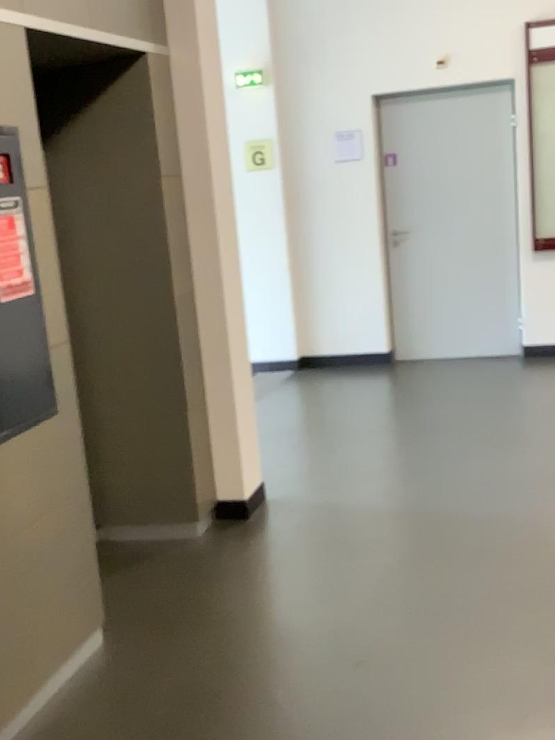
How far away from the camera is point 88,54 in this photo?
14.5 ft

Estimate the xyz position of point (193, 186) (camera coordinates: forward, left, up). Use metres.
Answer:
(4.94, 0.37, 0.80)

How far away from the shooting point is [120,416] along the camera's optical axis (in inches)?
195

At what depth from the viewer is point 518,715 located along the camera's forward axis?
3174 mm

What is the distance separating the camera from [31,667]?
135 inches

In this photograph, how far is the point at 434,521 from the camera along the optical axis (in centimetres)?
492

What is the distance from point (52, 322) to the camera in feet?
12.2

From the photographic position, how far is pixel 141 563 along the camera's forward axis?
15.5ft

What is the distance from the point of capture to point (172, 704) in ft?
11.2

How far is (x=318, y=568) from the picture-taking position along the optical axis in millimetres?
4491
